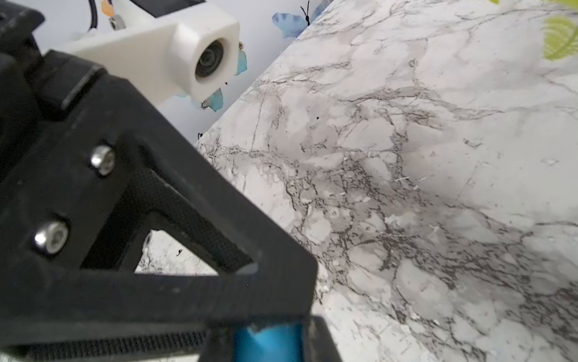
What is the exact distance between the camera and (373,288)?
0.244 metres

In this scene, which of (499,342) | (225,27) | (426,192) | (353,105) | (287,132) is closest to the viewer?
(225,27)

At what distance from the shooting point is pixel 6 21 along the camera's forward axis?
0.071m

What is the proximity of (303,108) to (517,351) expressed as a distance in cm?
29.2

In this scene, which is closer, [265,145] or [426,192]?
[426,192]

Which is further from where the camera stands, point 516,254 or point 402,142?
point 402,142

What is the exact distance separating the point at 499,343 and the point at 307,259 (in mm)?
156

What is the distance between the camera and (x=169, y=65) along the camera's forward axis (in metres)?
0.131

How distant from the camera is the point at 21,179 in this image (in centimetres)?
6.9

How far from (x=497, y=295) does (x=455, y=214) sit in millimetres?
53

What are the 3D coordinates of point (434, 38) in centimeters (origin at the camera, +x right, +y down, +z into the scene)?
(14.9, -14.0, 37.1)

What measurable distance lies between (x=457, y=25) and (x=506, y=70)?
3.64 inches

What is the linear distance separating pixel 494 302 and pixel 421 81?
0.200 metres

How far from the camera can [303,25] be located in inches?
24.71

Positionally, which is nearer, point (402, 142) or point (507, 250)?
point (507, 250)

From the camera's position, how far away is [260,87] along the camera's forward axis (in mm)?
515

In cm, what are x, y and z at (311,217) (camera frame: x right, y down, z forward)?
(1.7, 2.7, 30.9)

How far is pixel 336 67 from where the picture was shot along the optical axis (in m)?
0.436

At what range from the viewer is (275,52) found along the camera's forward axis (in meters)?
0.616

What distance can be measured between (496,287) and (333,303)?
0.095m

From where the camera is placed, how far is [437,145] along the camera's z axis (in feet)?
0.938

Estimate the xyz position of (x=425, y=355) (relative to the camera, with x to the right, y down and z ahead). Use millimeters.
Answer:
(71, 84, 208)

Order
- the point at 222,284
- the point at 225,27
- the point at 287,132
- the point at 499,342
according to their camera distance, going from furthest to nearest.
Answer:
the point at 287,132 > the point at 499,342 > the point at 225,27 > the point at 222,284
